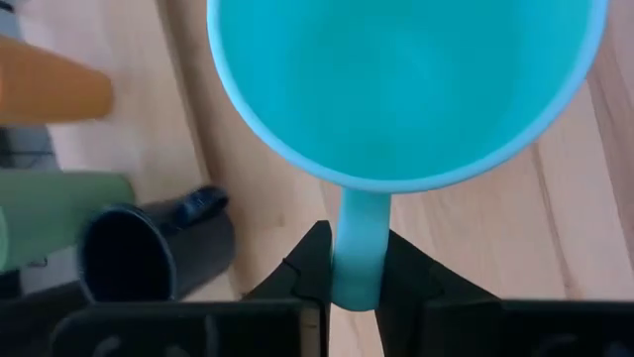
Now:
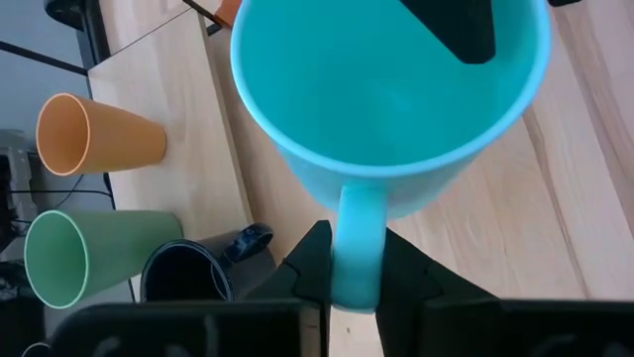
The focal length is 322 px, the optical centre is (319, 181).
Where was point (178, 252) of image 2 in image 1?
[116, 218]
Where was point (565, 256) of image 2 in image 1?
[543, 225]
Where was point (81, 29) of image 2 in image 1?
out of view
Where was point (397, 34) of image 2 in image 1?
out of view
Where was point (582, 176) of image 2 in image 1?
[570, 138]
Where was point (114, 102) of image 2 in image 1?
[47, 44]
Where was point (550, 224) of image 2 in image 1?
[531, 191]
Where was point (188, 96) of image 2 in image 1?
[135, 40]
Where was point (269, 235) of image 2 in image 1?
[225, 199]
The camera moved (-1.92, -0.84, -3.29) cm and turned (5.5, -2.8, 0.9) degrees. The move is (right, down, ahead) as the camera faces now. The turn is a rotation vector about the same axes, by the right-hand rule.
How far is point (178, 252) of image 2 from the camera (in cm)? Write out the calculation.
Same point in image 1: (116, 218)
Lens distortion: small
Without the rotation = (116, 218) rotated by (-5.5, 2.8, -0.9) degrees = (135, 251)
Shift in x = 135 − 178 = -43 px
Pixels from centre = 135 − 319 = -184 px
Depth = (focal length × move right − pixels from centre × move ahead) / shift = (322 × (-1.92) − (-184) × (-3.29)) / (-43) = (-618.24 − 605.36) / (-43) = -1223.6 / (-43) = 28.5 cm
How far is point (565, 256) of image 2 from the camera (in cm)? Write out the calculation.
Same point in image 1: (543, 225)
Lens distortion: small
Without the rotation = (543, 225) rotated by (-5.5, 2.8, -0.9) degrees = (573, 255)
Shift in x = 573 − 565 = 8 px, too small to triangulate
Estimated depth ≈ 28.4 cm
